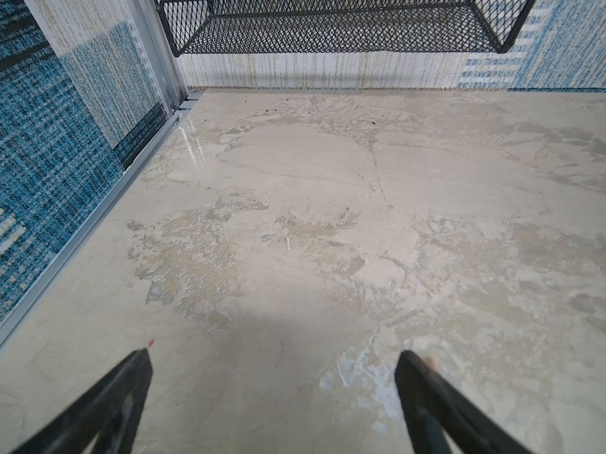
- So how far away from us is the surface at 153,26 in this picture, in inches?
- It's roughly 14 in from the lens.
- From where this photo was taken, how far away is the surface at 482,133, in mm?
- Roughly 305 mm.
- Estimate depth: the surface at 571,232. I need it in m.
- I'd estimate 0.22 m.
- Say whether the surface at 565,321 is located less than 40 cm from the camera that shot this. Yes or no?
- yes
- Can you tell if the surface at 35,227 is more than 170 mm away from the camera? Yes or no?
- yes
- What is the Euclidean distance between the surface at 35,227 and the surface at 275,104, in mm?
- Close to 317 mm.
